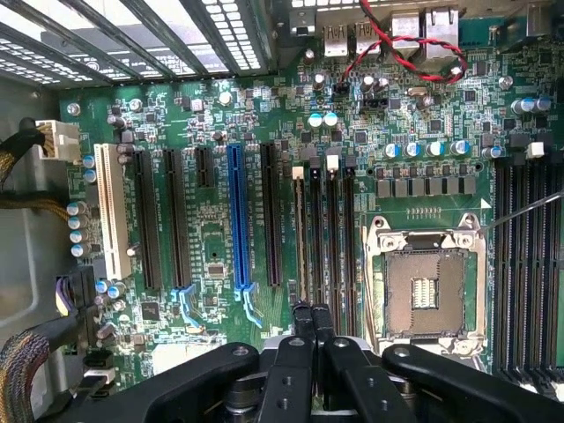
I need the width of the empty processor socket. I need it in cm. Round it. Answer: 5 cm.
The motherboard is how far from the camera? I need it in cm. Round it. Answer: 23 cm.
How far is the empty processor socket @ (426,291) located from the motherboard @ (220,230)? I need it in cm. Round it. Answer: 14 cm.
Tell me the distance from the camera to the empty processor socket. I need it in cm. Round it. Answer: 22 cm.
